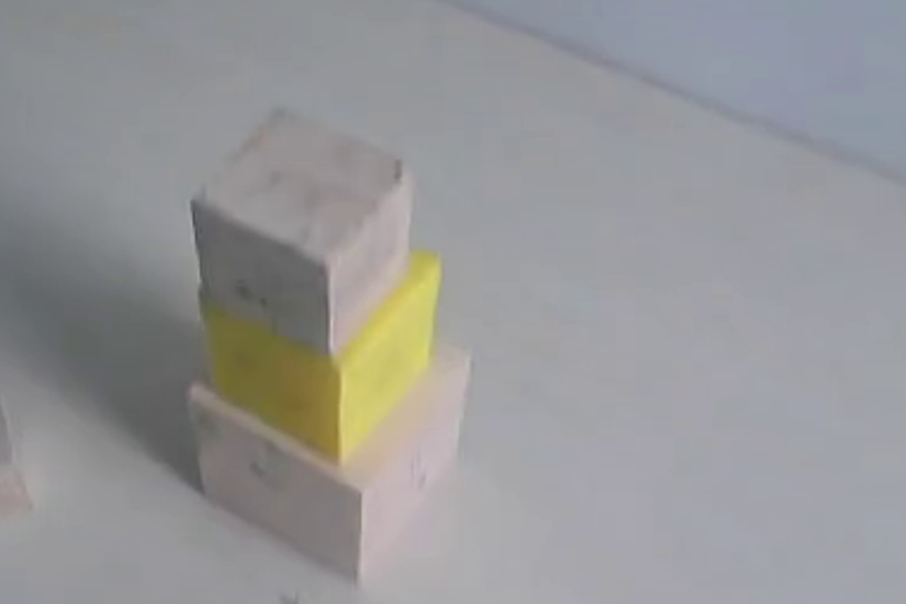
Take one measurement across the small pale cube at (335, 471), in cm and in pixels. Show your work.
Actual size ≈ 10.8 cm
Opposite edges: (204, 491), (454, 454)
Apparent size = √((454 − 204)² + (491 − 454)²) = 253 px
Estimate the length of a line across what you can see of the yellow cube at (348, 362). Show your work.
Actual size ≈ 8.1 cm
Opposite edges: (219, 392), (430, 344)
Apparent size = √((430 − 219)² + (392 − 344)²) = 216 px
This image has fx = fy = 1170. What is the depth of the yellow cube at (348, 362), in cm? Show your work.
Depth = focal length × actual size / apparent size = 1170 × 8.1 / 216 = 43.9 cm
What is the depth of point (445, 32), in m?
0.700
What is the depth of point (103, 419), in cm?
54.0
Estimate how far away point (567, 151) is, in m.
0.638
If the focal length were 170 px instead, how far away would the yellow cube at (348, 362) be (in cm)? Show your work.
Depth = focal length × actual size / apparent size = 170 × 8.1 / 216 = 6.4 cm
